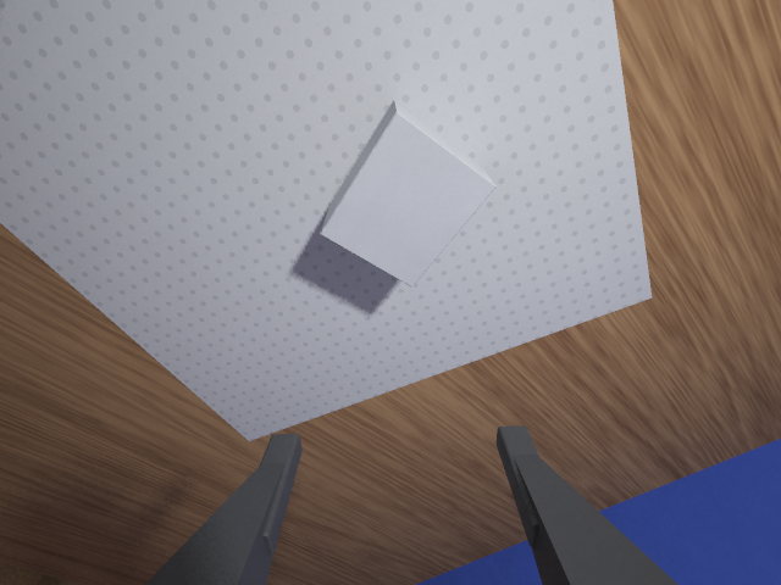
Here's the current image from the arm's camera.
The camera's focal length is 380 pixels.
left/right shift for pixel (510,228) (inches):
right by 4
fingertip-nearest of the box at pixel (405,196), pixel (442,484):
box
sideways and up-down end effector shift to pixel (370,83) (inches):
left by 1, then up by 5
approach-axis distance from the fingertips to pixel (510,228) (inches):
8
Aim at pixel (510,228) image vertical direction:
up
